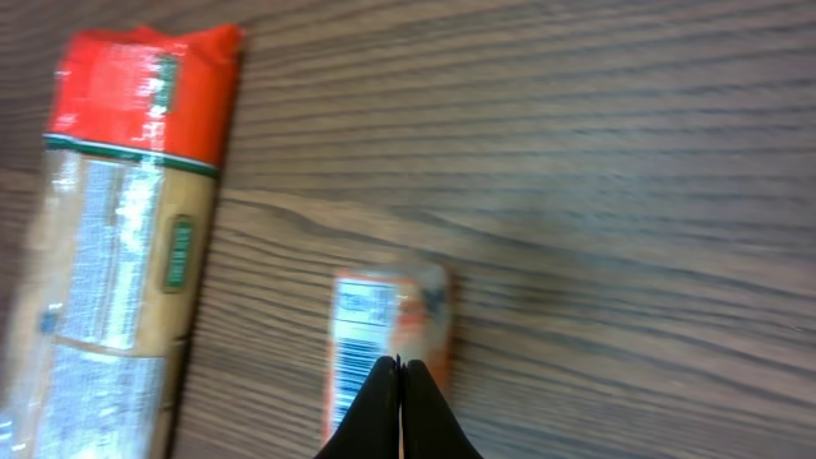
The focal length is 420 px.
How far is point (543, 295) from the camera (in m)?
0.15
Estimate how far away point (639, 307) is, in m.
0.14
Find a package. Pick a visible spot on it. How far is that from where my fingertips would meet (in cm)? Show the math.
Where the fingertips would meet: pixel (403, 379), depth: about 9.5 cm
Package: pixel (97, 333), depth: about 16.6 cm
Ahead = object depth - fingertip depth = 16.6 - 9.5 = 7.1 cm
Right of the fingertips: about -12.4 cm
Down from the fingertips: about 0.8 cm
Distance = sqrt(ahead^2 + right^2 + down^2) = sqrt(7.1^2 + (-12.4)^2 + 0.8^2) = 14.3 cm
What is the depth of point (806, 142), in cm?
13.2
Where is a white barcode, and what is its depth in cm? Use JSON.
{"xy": [358, 352], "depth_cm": 10.8}
